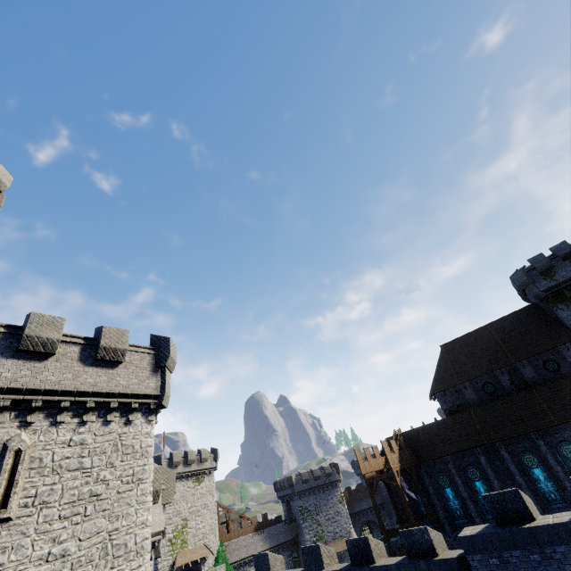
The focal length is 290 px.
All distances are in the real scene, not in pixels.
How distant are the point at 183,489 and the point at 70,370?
41.4 m

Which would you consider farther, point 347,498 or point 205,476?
point 347,498

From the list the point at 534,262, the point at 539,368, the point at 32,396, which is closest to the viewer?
the point at 32,396

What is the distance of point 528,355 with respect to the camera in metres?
29.5

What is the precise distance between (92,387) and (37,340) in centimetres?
317

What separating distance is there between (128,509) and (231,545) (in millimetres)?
46279

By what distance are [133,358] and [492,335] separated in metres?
37.9

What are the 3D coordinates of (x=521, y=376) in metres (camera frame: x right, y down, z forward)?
(24.54, 9.51, 29.69)

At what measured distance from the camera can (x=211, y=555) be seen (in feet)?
137

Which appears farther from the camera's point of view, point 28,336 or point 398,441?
point 398,441

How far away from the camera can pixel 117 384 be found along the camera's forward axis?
14.5 meters

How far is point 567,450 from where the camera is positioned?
949 inches

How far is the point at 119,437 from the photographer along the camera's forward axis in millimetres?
13680

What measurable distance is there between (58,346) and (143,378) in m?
4.29

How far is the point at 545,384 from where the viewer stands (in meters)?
27.2

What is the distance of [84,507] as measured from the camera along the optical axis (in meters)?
11.5

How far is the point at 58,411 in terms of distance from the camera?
41.0ft

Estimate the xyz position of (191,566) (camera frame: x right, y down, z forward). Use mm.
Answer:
(-12724, 37930, 38594)

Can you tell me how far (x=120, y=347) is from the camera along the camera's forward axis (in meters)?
15.2

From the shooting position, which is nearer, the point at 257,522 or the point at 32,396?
the point at 32,396

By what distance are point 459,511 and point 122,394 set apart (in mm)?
32555

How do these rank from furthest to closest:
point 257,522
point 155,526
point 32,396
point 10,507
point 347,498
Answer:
1. point 347,498
2. point 257,522
3. point 155,526
4. point 32,396
5. point 10,507

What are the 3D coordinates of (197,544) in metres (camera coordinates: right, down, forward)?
(-12.73, 37.53, 41.34)
